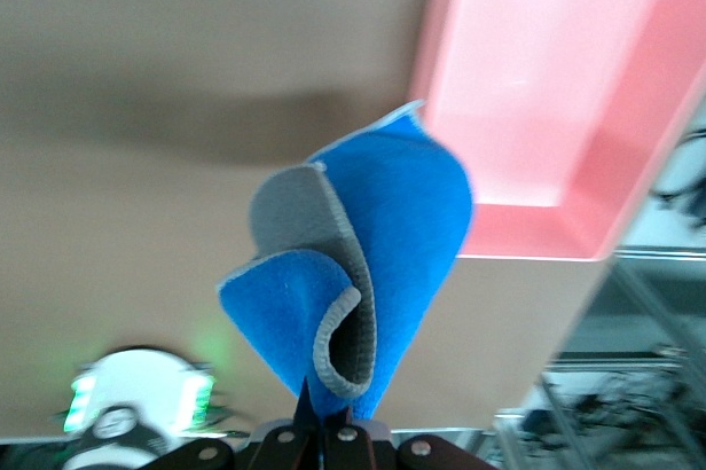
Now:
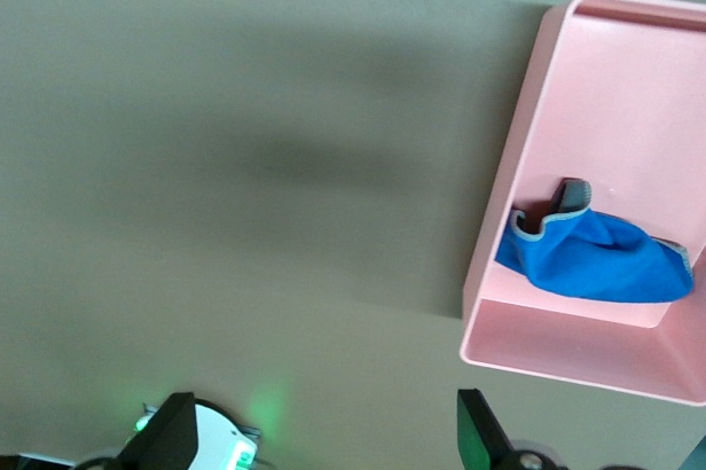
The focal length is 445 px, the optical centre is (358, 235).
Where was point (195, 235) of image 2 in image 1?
[108, 174]
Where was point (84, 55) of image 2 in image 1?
out of view
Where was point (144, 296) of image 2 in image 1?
[59, 249]
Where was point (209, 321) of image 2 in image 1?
[138, 265]
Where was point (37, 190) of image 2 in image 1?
out of view
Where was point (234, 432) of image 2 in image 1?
[184, 371]
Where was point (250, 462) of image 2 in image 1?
[208, 394]
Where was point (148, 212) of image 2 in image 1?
[46, 155]
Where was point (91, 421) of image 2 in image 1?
[20, 394]
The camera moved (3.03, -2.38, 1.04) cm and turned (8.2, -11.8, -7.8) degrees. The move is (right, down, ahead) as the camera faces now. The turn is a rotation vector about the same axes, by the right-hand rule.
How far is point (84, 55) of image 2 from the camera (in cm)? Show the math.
Same point in image 1: out of view, so can't triangulate
Depth ≈ 44.2 cm
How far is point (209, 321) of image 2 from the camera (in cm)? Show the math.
Same point in image 1: (138, 265)
Lens distortion: small
Corrected for the turn = (138, 265) rotated by (-8.2, 11.8, 7.8) degrees = (234, 303)
Disparity in x = 234 - 209 = 25 px
Pixels from centre = 234 - 358 = -124 px
Depth = (focal length · move right - pixels from centre · move ahead) / disparity = (445 · 3.03 - (-124) · 1.04) / 25 = (1348.35 - (-128.96)) / 25 = 1477.31 / 25 = 59.1 cm
